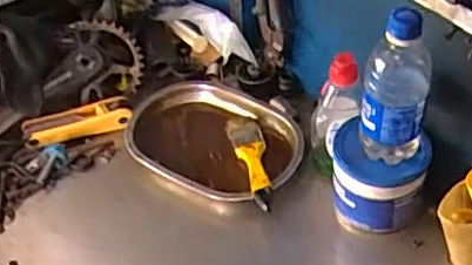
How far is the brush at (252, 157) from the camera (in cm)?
78.4
